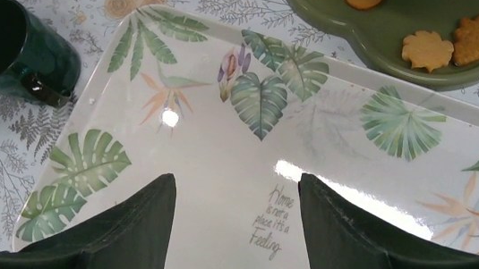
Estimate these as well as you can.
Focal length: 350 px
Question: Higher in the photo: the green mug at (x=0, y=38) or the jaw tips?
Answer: the green mug at (x=0, y=38)

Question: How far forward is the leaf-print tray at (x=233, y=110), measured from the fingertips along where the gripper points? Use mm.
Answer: around 161 millimetres

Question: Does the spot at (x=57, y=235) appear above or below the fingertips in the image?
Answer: below

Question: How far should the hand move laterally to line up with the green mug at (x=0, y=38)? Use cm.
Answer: left: 25.0 centimetres

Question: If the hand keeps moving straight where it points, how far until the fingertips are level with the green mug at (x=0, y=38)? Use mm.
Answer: around 229 millimetres

